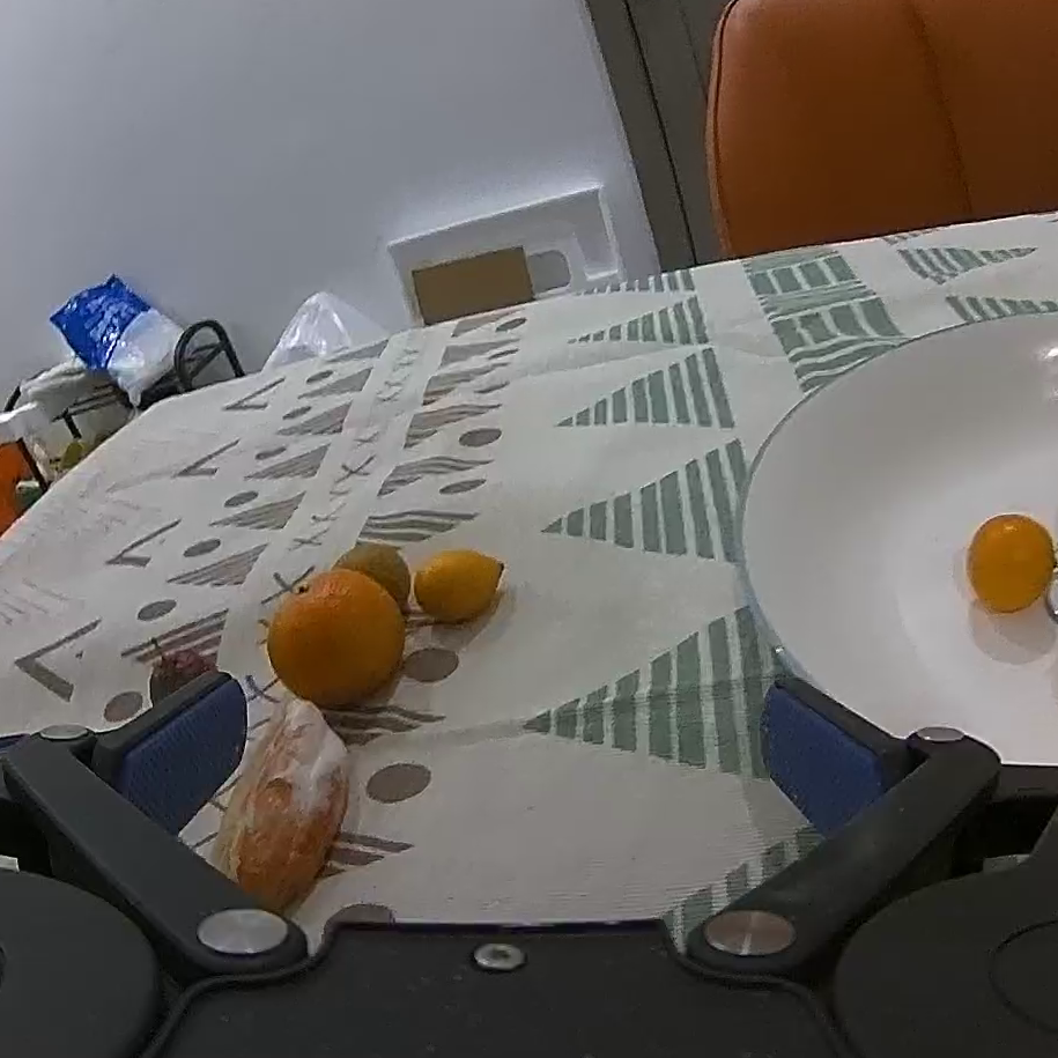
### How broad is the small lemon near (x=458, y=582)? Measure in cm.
2.8 centimetres

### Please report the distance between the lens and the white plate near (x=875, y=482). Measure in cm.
24.4 centimetres

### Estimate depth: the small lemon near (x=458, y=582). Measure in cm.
27.8 centimetres

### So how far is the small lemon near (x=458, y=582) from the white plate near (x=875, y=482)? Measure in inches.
5.3 inches

